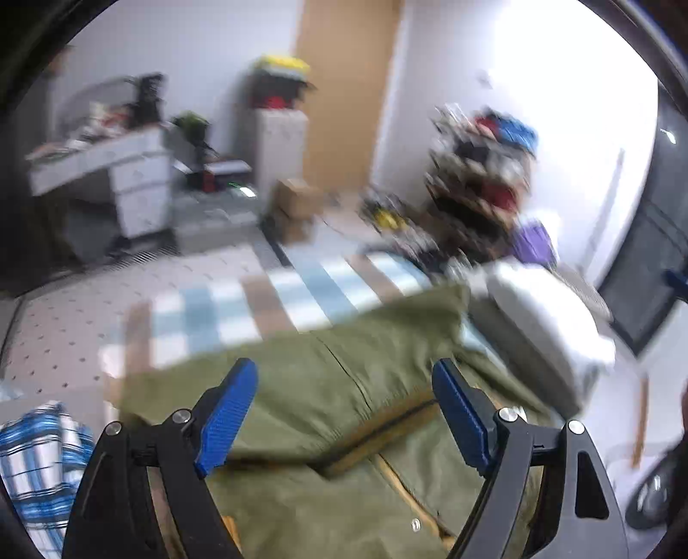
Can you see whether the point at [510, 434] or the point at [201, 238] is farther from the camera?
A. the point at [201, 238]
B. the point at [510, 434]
A
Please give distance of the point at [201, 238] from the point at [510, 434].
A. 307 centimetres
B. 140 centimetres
B
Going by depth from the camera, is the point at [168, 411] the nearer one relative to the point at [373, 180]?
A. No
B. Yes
B
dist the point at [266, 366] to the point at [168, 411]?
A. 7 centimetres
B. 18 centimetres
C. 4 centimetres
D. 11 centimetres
B
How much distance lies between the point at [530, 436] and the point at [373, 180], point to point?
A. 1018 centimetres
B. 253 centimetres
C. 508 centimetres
B
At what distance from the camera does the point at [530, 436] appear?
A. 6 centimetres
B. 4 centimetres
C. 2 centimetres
A
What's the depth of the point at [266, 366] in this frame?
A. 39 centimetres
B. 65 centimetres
A
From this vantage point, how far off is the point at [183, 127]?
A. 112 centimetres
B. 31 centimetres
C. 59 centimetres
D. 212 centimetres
A
